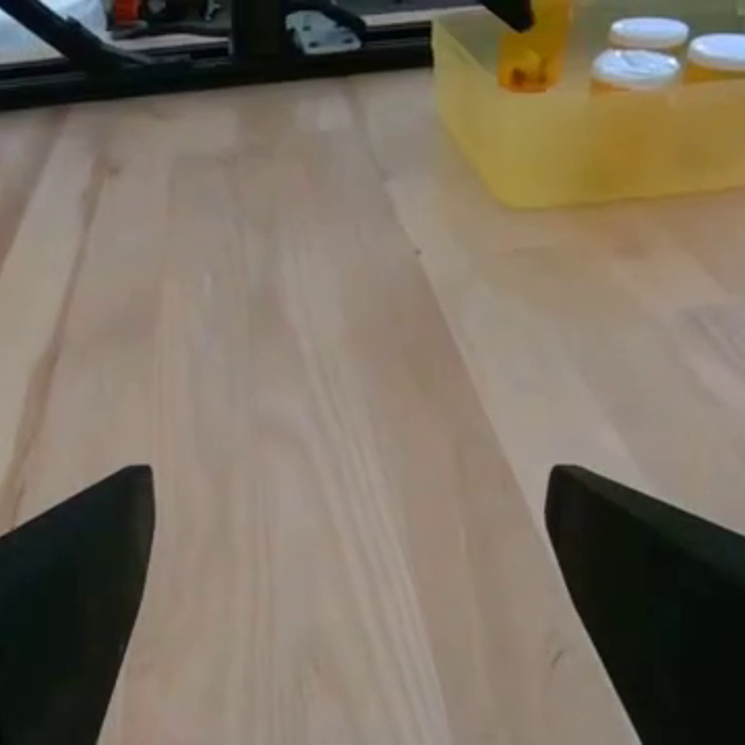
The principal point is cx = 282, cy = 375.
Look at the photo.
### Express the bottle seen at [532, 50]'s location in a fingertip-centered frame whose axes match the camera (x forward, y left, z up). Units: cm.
(29.6, -14.1, 21.7)

